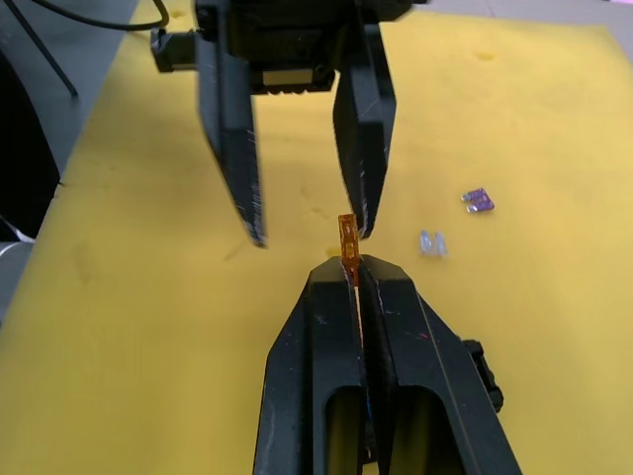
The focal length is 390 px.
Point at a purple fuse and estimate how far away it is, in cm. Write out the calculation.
Location: (477, 205)
Opposite edges: (466, 205), (490, 197)
Size in the image = sqrt((490 - 466)**2 + (205 - 197)**2) = 25 px
Actual size ~ 1.9 cm
Distance = focal length * actual size / size in the image = 390 * 1.9 / 25 = 29.6 cm
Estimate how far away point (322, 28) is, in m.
0.124
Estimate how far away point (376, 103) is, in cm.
11.1
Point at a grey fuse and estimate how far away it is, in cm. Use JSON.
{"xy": [432, 242], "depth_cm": 25.9}
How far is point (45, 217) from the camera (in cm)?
24.3
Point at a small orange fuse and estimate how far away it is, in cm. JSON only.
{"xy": [346, 237], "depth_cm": 10.0}
